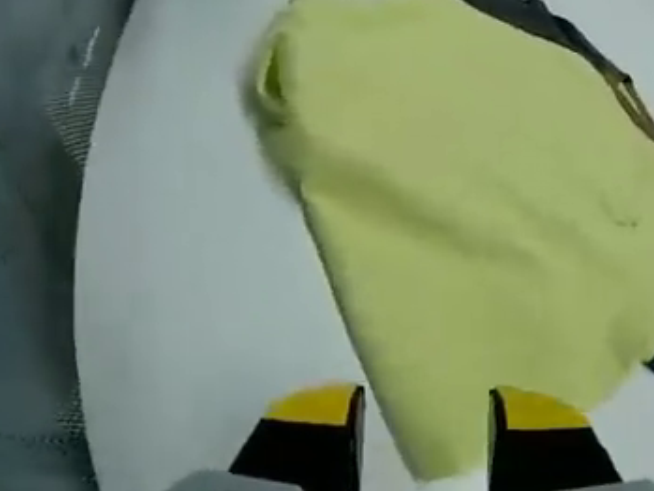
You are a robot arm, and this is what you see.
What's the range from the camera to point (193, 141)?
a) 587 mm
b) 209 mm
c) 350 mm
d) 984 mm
b
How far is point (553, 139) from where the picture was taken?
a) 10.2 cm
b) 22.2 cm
b
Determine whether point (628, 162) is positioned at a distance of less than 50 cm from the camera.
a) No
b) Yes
b
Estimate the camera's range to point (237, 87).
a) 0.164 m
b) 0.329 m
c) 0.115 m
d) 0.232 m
d
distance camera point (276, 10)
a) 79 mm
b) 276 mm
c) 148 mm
b
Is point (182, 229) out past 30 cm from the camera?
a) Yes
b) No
b
